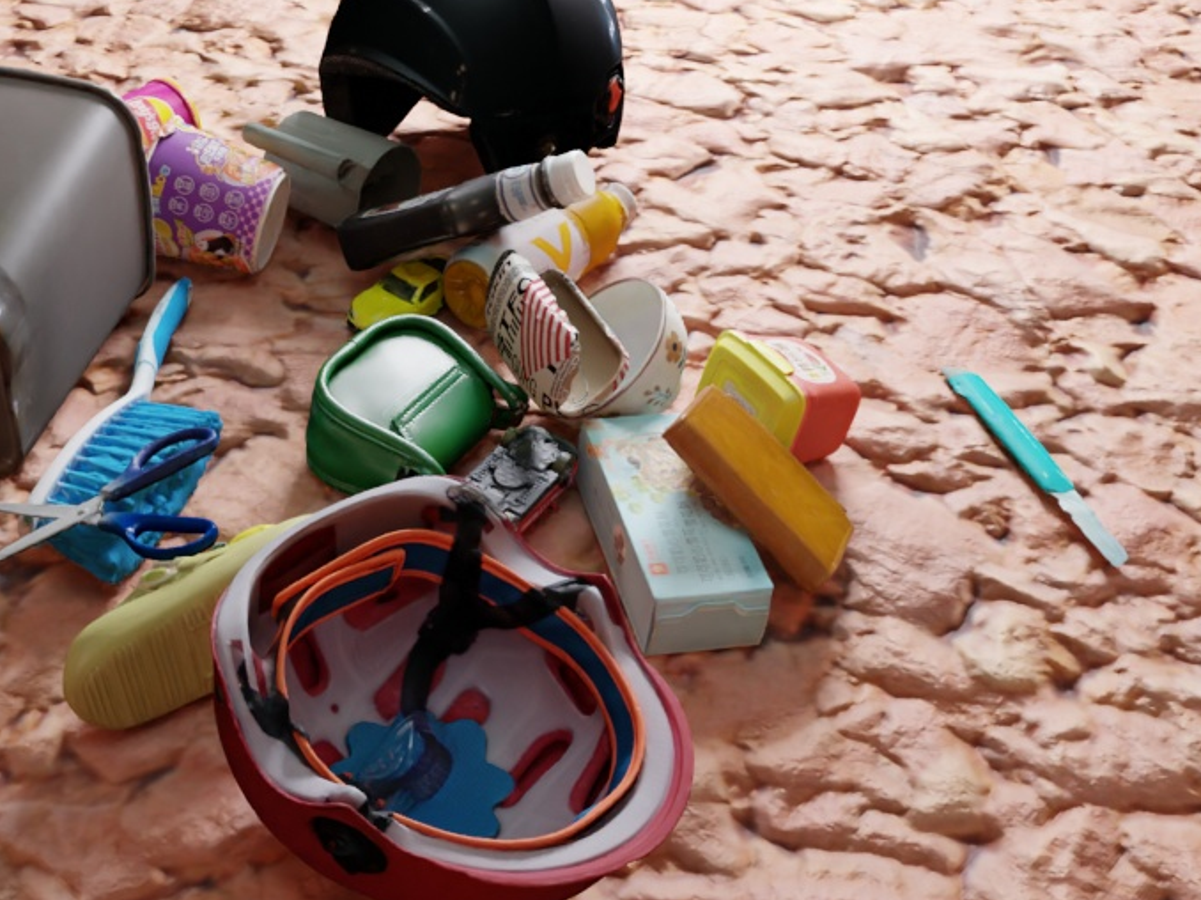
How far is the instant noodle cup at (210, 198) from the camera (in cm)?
124.4
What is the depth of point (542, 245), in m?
1.210
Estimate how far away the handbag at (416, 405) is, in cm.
107.5
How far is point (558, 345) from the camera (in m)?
1.065
